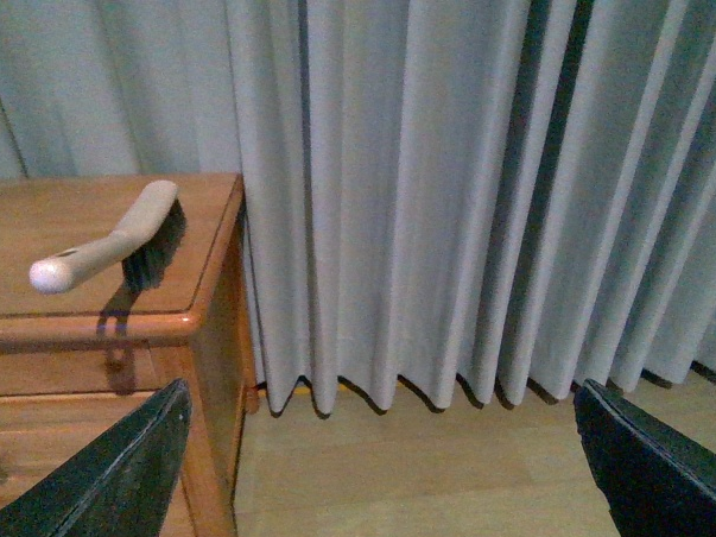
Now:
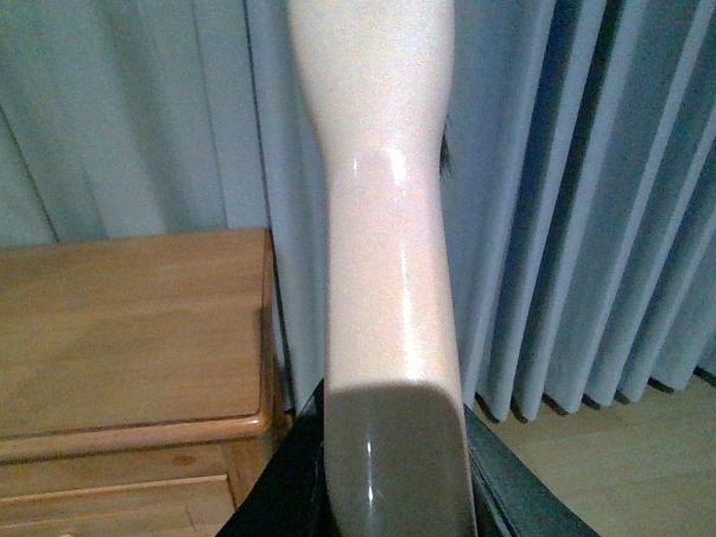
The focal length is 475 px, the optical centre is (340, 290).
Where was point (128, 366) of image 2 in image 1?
hidden
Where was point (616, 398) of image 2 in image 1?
[609, 388]
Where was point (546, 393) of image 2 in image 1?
[532, 378]
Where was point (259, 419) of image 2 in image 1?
[189, 317]
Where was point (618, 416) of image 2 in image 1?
hidden
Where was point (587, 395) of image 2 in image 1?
[576, 382]
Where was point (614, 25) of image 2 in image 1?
out of view
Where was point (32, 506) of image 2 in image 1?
out of view
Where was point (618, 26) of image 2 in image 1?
out of view
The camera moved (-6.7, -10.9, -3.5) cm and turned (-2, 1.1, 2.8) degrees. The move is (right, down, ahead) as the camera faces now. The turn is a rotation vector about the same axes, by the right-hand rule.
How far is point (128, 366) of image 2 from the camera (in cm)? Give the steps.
Same point in image 1: hidden, so can't triangulate
Depth ≈ 52.7 cm
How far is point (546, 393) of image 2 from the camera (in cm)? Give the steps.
Same point in image 1: (532, 378)
Lens distortion: small
Corrected for the turn = (532, 378) rotated by (2, -1.1, -2.8) degrees = (524, 351)
Shift in y = 351 - 393 = -42 px
Pixels from centre = 351 - 290 = 61 px
Depth = (focal length × move down - pixels from centre × move ahead) / shift = (475 × (-10.9) - 61 × (-3.5)) / (-42) = (-5177.5 - (-213.5)) / (-42) = -4964 / (-42) = 118.2 cm
